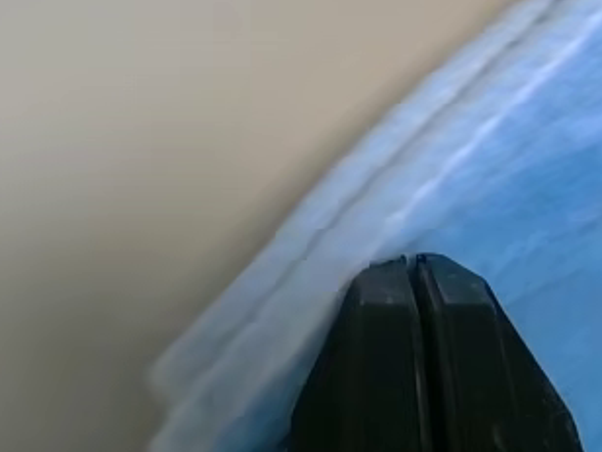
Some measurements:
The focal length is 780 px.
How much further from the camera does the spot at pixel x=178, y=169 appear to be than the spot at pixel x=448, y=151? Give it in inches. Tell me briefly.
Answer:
by 0.9 inches
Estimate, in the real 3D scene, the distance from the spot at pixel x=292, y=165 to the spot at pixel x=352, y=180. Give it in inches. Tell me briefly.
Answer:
1.0 inches
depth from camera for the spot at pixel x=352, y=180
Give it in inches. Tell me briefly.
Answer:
About 4.5 inches from the camera.
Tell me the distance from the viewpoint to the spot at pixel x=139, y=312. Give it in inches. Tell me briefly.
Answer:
4.9 inches or so.
